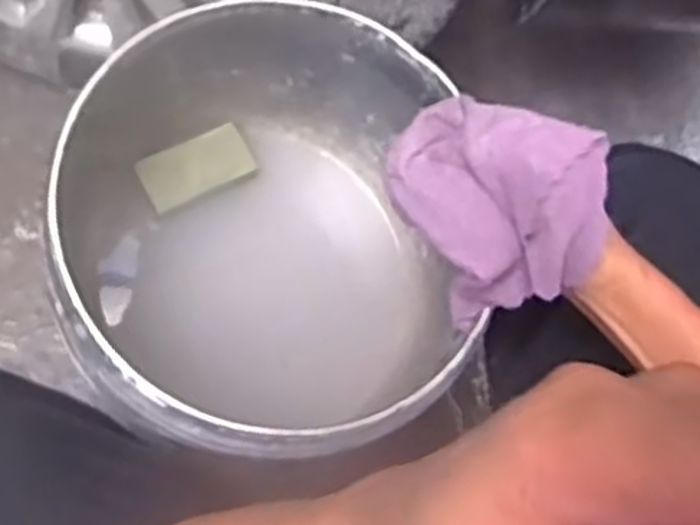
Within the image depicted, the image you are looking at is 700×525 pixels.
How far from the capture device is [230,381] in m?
0.720

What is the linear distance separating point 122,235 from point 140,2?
0.707 ft

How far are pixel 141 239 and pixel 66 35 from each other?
0.260 metres

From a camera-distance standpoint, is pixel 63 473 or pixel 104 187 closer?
pixel 63 473

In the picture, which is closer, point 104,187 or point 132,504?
point 132,504

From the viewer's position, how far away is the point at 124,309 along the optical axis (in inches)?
28.17

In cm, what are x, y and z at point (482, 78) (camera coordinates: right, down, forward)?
(14.9, -20.8, 105.3)

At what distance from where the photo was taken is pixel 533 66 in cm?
104.6

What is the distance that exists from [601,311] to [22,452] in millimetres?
387

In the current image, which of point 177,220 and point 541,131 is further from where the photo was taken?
point 177,220

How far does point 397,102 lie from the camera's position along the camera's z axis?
705 millimetres

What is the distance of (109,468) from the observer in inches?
24.89

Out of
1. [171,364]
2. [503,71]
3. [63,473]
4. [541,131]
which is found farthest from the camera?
[503,71]

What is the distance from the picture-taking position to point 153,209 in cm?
74.9

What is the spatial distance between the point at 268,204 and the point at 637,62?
0.534m

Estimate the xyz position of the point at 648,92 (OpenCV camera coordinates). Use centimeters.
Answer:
(34.5, -19.7, 109.1)

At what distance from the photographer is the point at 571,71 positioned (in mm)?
1057

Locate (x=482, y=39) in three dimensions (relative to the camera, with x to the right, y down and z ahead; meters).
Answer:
(0.146, -0.248, 1.034)

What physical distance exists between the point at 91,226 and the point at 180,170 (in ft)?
0.289

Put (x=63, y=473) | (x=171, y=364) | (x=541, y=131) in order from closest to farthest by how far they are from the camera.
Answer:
(x=541, y=131)
(x=63, y=473)
(x=171, y=364)

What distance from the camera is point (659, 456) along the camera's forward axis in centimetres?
15.2

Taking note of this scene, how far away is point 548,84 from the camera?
3.462 feet

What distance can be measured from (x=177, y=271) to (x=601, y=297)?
341 millimetres
